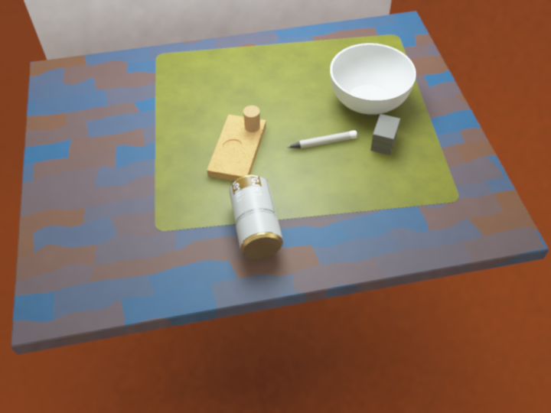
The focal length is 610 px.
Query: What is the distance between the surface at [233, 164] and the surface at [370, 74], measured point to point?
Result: 0.345 metres.
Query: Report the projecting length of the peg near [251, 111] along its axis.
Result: 0.039 metres.
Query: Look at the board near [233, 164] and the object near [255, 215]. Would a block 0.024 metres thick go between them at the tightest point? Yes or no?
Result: Yes.
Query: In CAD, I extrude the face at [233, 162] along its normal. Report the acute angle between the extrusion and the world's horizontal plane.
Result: 90°.
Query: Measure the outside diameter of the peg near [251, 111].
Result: 0.029 metres.
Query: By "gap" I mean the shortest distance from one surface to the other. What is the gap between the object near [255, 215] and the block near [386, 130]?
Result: 0.207 metres.
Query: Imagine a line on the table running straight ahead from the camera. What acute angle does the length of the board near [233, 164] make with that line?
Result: 14°.
